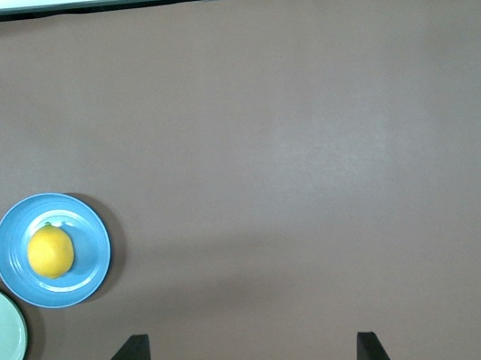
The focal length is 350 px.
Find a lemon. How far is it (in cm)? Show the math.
Pixel: (50, 249)
Endpoints: (33, 235), (67, 269)
Span in pixels = √((67 - 33)² + (269 - 235)²) = 48 px
Real span ≈ 7.6 cm
Depth = focal length × real span / span in pixels = 350 × 7.6 / 48 = 55.4 cm
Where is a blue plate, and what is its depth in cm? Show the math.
Pixel: (64, 212)
Endpoints: (52, 194), (52, 307)
Span in pixels = 307 - 194 = 113 px
Real span ≈ 19.5 cm
Depth = focal length × real span / span in pixels = 350 × 19.5 / 113 = 60.4 cm
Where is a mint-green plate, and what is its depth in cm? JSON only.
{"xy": [5, 330], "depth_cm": 60.7}
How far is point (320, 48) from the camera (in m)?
0.602
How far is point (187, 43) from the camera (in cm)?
60.2
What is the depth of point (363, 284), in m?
0.621
